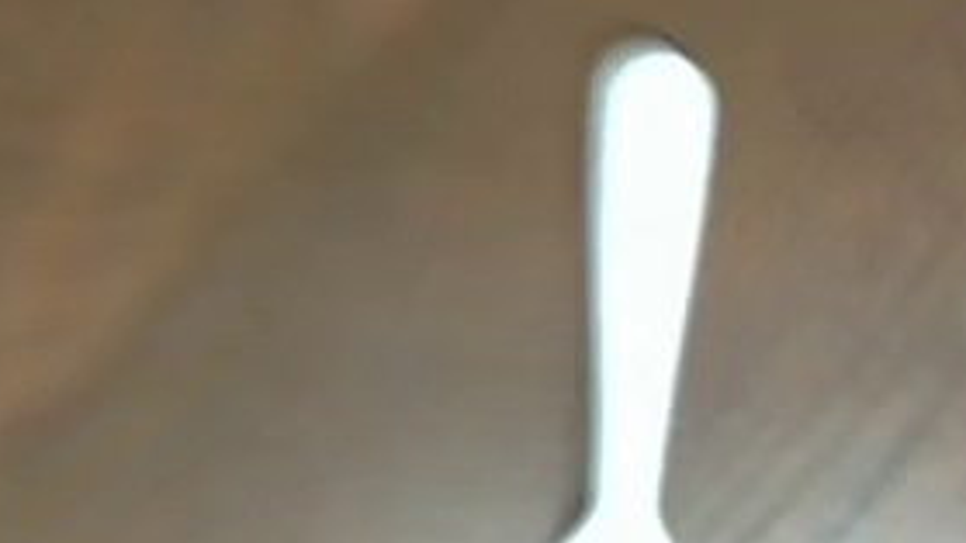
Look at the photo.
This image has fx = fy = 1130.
Is the white plastic handle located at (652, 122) over 5 cm wide? (yes/no)
no

Considering only horizontal position, should the white plastic handle be moved right or left to be centred in the frame?
left

